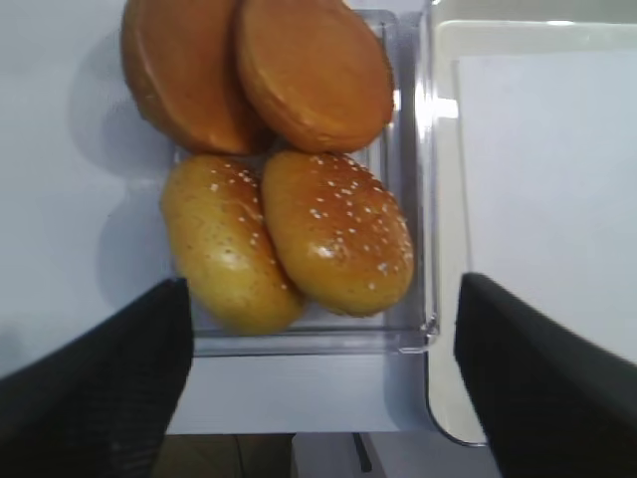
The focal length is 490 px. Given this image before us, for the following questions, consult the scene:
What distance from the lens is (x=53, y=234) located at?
28.3 centimetres

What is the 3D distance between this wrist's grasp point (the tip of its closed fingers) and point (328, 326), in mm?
177

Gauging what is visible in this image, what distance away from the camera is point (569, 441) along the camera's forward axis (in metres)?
0.071

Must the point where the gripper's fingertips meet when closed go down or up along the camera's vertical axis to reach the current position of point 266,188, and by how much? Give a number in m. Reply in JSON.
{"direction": "up", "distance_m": 0.041}

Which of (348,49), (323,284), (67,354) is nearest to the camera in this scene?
(67,354)

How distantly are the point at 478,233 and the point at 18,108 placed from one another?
0.916 ft

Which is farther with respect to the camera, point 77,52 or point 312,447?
point 312,447

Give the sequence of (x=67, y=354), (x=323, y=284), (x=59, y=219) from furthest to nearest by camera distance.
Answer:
(x=59, y=219) → (x=323, y=284) → (x=67, y=354)

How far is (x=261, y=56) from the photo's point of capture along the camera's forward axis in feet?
0.721

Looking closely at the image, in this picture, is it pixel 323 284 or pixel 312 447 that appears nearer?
pixel 323 284

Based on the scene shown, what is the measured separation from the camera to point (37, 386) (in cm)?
7.1

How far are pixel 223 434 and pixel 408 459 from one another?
54.8 cm

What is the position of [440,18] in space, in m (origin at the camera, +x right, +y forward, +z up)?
(0.073, 0.296, 0.119)

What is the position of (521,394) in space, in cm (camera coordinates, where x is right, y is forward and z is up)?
(3.6, 8.8, -3.2)

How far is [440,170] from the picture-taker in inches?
11.64

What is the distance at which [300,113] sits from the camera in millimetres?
221

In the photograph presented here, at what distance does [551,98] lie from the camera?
0.985ft

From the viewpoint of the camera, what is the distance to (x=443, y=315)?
29.7cm

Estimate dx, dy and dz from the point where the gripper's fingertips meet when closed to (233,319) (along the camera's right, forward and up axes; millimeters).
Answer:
(-38, 86, -16)

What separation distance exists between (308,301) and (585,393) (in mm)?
177

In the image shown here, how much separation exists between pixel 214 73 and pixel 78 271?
0.472 feet

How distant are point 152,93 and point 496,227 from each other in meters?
0.208

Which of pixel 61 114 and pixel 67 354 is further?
pixel 61 114

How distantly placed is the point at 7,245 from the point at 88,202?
51 mm

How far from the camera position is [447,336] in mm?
295

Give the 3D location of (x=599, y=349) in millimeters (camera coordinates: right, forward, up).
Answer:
(47, 83, -22)

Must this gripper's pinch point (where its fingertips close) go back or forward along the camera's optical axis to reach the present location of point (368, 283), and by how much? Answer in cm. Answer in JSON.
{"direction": "forward", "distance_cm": 9.6}
